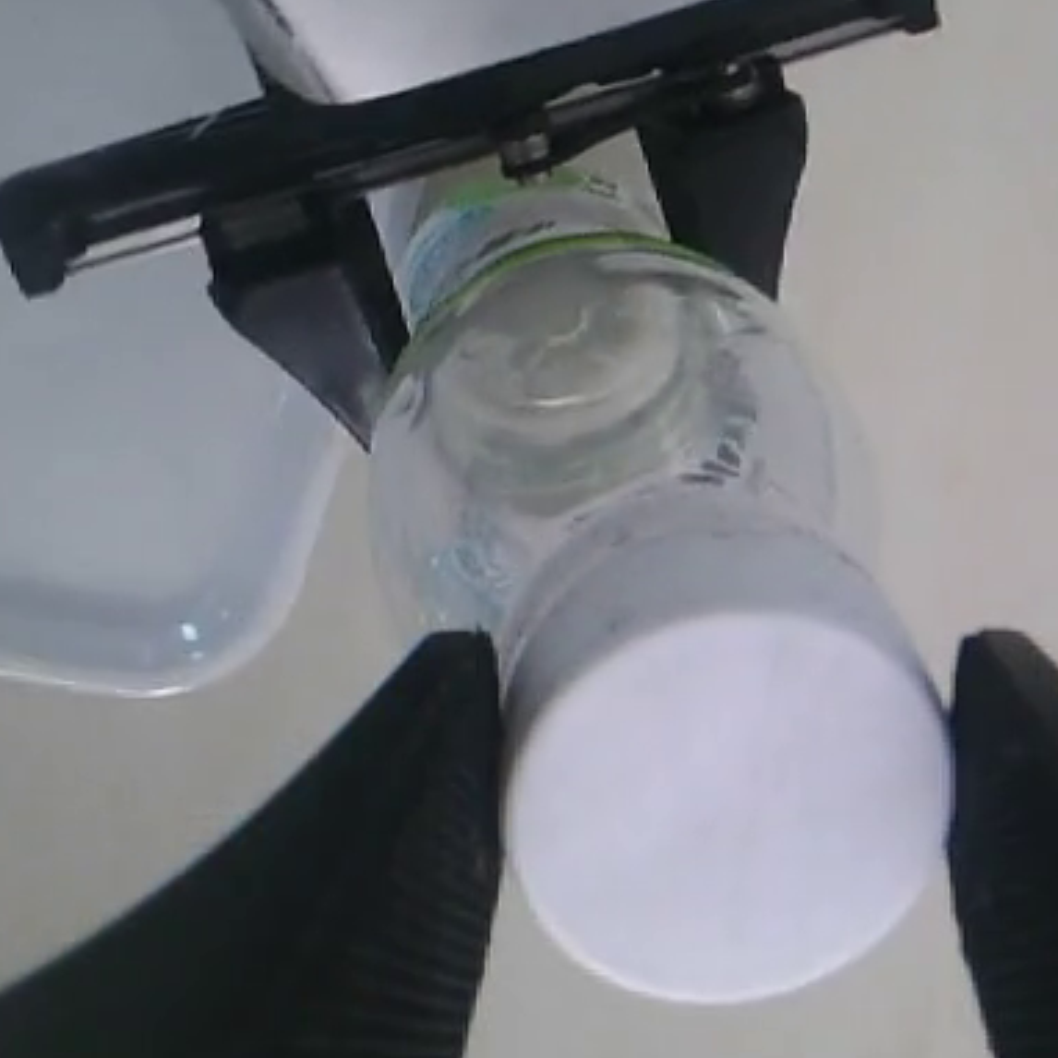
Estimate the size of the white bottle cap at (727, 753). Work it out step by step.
True size ≈ 3.6 cm
Edges: (727, 530), (727, 1001)
Size in pixels = 1001 − 530 = 471 px
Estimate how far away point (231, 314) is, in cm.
21.9
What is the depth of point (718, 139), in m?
0.23
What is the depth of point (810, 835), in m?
0.08
